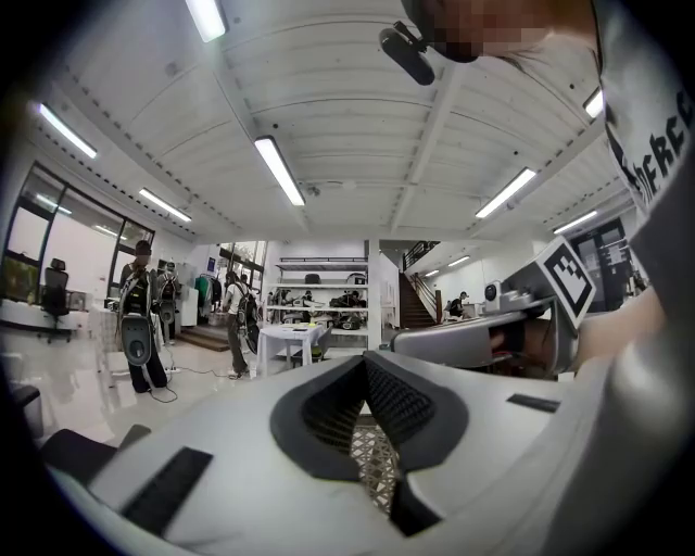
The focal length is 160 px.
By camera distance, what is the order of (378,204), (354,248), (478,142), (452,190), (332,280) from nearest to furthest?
1. (478,142)
2. (452,190)
3. (378,204)
4. (332,280)
5. (354,248)

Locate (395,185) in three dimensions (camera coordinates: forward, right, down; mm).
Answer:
(2001, 536, -1188)

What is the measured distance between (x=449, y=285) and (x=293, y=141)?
5.399m

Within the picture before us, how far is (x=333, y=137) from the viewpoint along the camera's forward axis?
137.5cm

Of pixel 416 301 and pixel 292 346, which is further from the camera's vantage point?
pixel 416 301

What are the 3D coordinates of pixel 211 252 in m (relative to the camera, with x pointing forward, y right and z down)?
(3.638, -3.952, -0.598)

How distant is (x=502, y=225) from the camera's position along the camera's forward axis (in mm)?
2750

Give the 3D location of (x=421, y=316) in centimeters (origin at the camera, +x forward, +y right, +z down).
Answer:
(551.9, 236.0, 150.8)

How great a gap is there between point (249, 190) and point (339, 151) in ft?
4.960

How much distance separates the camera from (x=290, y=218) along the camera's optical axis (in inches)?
116.96

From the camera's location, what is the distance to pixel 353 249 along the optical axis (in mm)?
5365

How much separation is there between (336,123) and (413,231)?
261.7 cm

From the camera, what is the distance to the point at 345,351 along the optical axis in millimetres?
2694

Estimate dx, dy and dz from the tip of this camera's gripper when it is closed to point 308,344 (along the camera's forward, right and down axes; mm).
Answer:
(1506, -497, 690)

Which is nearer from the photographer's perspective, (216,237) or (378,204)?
(378,204)

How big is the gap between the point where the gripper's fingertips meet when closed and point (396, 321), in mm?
5583

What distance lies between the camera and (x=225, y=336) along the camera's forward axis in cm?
261.2

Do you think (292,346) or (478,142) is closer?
(478,142)

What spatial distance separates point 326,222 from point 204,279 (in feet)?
11.302

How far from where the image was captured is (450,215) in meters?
2.811

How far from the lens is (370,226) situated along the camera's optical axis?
3.335 m

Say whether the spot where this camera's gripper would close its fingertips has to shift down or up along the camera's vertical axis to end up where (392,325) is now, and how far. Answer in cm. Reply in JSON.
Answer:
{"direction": "down", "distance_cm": 164.7}

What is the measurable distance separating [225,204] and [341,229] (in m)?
2.246

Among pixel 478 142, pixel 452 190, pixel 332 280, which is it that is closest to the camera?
pixel 478 142

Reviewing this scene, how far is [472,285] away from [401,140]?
4.245m

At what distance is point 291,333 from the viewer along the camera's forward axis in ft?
5.151

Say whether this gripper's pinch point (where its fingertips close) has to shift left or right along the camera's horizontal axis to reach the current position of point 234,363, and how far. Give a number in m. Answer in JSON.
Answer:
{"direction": "left", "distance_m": 1.543}
